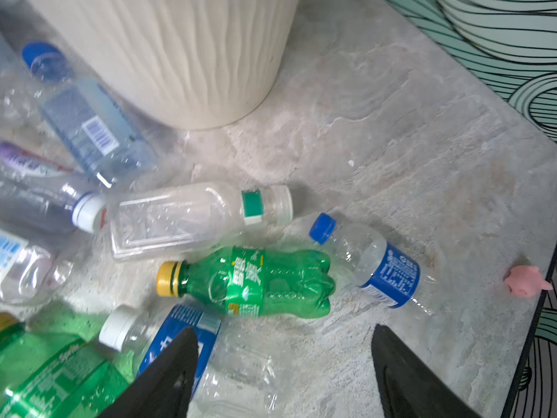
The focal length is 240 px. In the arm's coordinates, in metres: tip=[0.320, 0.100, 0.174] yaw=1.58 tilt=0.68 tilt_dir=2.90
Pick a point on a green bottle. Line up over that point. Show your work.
Green bottle: at (254, 282)
Going straight down, the gripper lands at: (255, 293)
Gap right in the image ≈ -0.001 m
Gap up in the image ≈ 0.009 m
Image right, in the arm's axes = (cos(yaw), sin(yaw)) = (cos(1.58), sin(1.58)) = (-0.009, 1.000)
Image up, in the arm's axes = (-sin(yaw), cos(yaw)) = (-1.000, -0.009)
Move = gap right * image right + gap up * image up = -0.001 * (-0.009, 1.000) + 0.009 * (-1.000, -0.009) = (-0.009, -0.001) m
Target = tip + move = (0.320, 0.100) + (-0.009, -0.001) = (0.311, 0.099) m
Distance to move = sqrt((-0.009)^2 + (-0.001)^2) = 0.009 m
Already lined up (within 0.02 m)? 0.009 < 0.02, so yes
